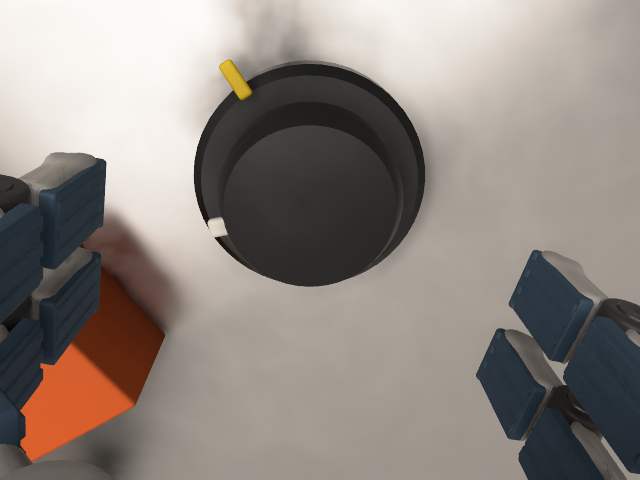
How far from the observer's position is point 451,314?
0.274 m

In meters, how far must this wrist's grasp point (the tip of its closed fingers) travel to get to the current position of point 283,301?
0.123

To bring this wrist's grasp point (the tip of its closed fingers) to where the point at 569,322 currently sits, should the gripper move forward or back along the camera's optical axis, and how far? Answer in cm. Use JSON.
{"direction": "back", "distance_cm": 2.5}

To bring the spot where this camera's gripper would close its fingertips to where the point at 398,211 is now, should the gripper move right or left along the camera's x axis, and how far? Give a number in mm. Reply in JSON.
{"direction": "right", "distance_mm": 34}

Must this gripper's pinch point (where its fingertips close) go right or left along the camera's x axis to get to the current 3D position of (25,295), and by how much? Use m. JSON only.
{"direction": "left", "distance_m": 0.057}

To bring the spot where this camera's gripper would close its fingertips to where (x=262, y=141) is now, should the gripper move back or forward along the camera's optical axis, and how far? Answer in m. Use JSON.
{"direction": "forward", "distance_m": 0.036}

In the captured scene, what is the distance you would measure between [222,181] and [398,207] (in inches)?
2.76

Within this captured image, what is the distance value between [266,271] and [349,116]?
0.071m

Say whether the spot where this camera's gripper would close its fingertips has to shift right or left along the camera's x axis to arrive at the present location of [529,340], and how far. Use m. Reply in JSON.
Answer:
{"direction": "right", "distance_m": 0.066}

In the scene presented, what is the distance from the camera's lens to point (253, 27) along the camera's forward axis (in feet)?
0.691

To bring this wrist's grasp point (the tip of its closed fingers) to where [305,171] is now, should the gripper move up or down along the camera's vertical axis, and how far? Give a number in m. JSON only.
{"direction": "up", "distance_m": 0.037}

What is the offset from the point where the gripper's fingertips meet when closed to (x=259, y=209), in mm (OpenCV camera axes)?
(-21, -23, 44)

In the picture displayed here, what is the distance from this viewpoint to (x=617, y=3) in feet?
0.688

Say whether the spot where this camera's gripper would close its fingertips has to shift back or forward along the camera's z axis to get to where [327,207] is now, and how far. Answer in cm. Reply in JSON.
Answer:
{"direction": "forward", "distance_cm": 4.3}

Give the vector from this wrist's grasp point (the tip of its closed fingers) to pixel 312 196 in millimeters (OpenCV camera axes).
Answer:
(0, -28, 41)

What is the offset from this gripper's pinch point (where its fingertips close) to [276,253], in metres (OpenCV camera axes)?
(-0.015, -0.006, 0.053)

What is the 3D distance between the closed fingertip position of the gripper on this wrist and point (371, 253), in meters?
0.061

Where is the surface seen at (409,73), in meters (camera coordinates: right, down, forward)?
(0.039, -0.073, 0.220)

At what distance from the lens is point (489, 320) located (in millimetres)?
276

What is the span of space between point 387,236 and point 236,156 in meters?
0.067
